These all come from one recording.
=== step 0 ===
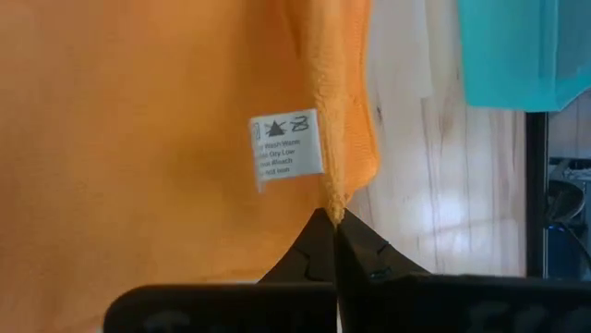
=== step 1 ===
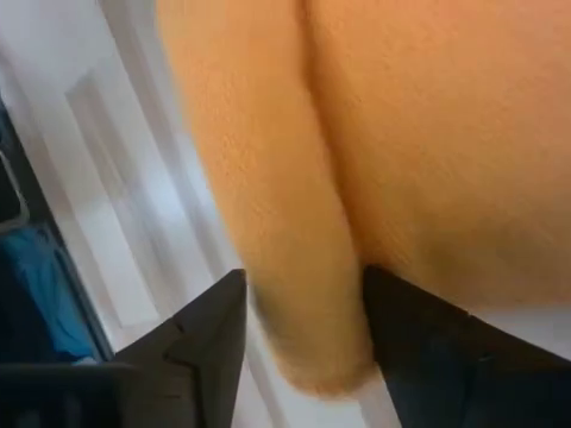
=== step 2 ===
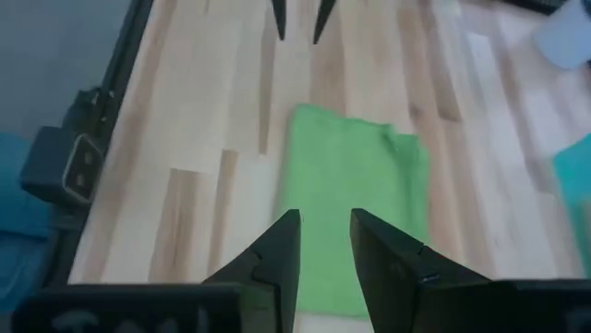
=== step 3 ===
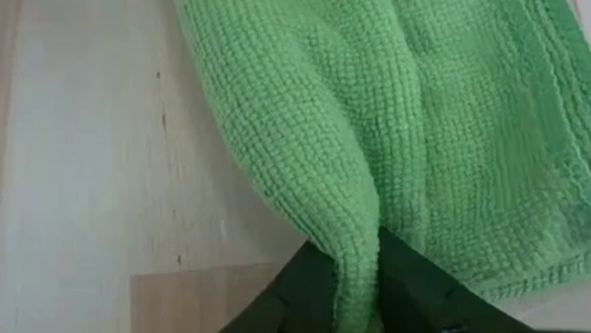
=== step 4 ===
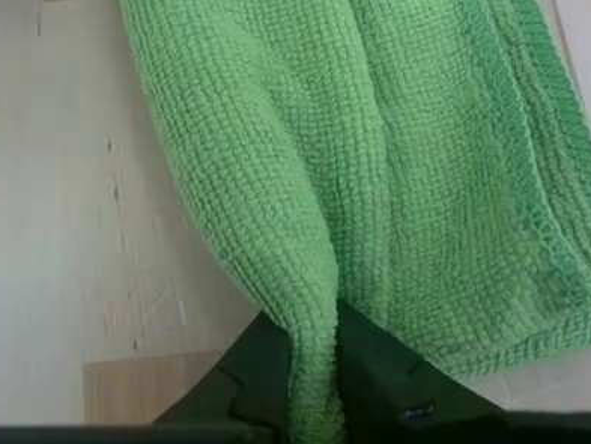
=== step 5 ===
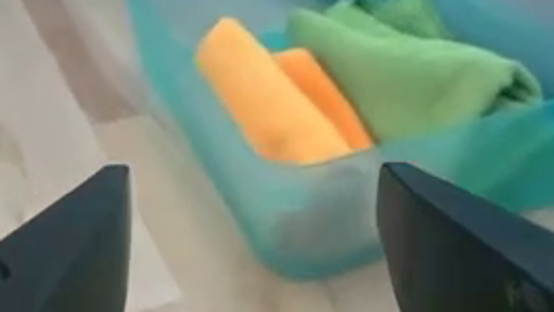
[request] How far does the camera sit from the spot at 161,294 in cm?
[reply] 29.4 cm.
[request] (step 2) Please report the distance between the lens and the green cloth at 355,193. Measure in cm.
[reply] 30.6 cm.
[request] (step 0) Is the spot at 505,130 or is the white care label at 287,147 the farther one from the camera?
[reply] The spot at 505,130.
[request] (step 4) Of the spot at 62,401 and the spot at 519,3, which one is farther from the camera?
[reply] The spot at 519,3.
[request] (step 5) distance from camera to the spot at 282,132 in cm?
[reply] 31.4 cm.
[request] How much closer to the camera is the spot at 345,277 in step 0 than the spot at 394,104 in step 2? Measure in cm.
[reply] 29.8 cm.
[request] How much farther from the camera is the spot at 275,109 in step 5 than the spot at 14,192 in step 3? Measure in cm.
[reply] 22.4 cm.
